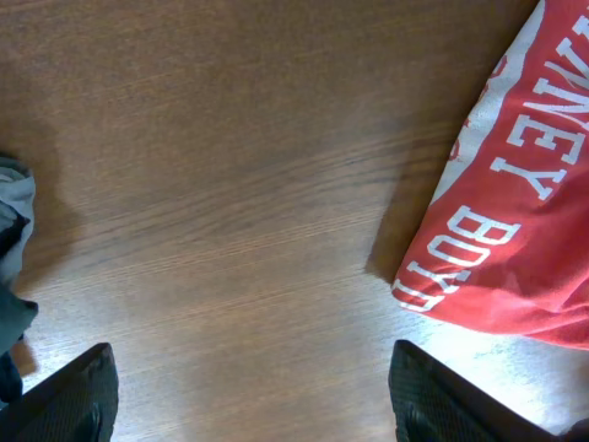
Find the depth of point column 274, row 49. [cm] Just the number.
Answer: 25.7
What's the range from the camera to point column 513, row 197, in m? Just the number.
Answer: 0.285
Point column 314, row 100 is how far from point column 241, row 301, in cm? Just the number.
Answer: 16.2
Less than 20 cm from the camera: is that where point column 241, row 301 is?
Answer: no
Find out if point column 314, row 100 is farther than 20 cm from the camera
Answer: yes
